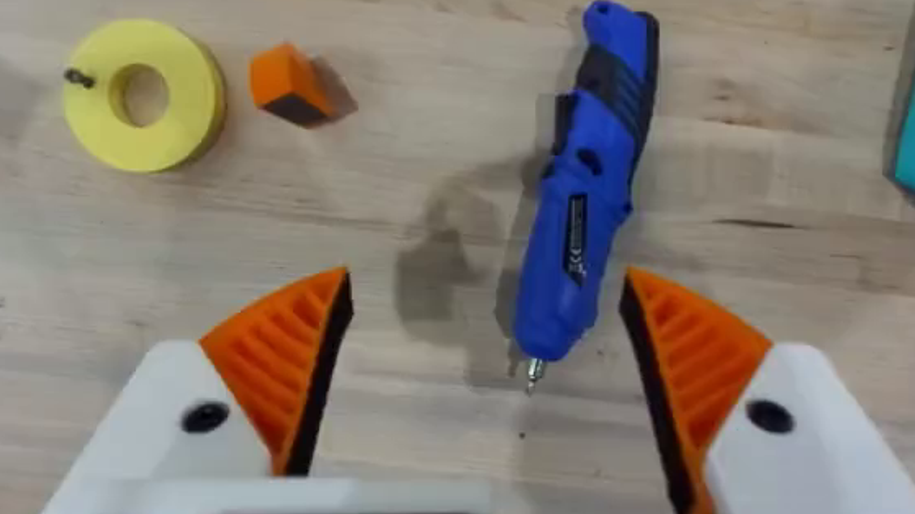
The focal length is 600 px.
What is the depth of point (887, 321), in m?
0.377
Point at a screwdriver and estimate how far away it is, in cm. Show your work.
Location: (586, 189)
Edges: (550, 361), (625, 7)
Apparent size = sqrt((625 - 550)**2 + (361 - 7)**2) = 362 px
Physical size ~ 20.0 cm
Depth = focal length * physical size / apparent size = 600 * 20.0 / 362 = 33.1 cm
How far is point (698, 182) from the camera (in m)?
0.370
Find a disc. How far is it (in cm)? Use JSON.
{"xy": [139, 97], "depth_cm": 36.1}
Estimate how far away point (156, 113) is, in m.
0.362
